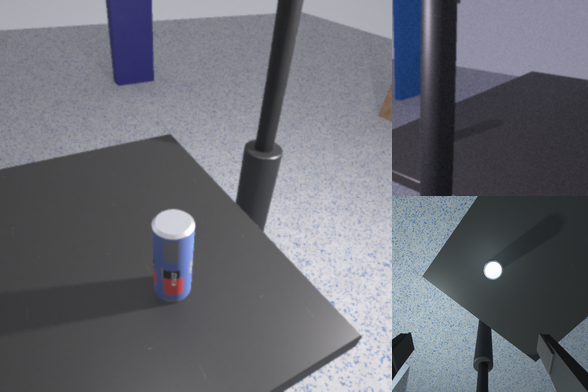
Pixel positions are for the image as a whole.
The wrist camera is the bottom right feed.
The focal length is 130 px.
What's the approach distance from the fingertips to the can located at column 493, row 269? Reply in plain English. The axial distance from the jaws to the can located at column 493, row 269 is 26.5 centimetres.
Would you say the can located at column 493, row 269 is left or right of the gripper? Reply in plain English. Compared with the jaws, the can located at column 493, row 269 is off to the right.
